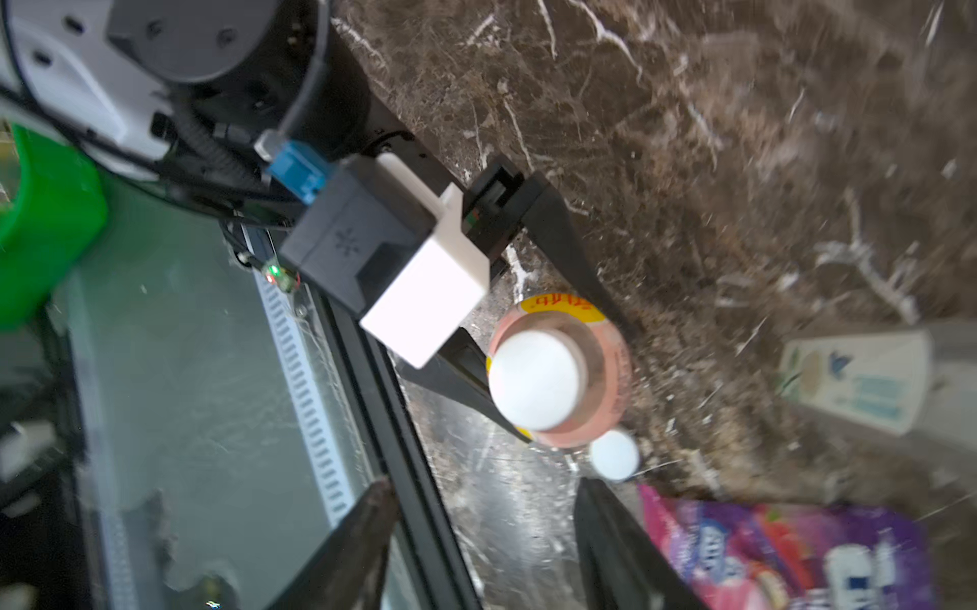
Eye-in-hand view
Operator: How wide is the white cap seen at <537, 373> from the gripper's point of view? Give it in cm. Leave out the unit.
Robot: 3.0
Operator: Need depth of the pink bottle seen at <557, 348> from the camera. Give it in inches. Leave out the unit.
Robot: 4.0
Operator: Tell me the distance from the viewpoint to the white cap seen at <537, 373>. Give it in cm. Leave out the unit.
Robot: 10.4
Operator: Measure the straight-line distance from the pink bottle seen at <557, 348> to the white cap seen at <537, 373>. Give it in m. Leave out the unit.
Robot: 0.010
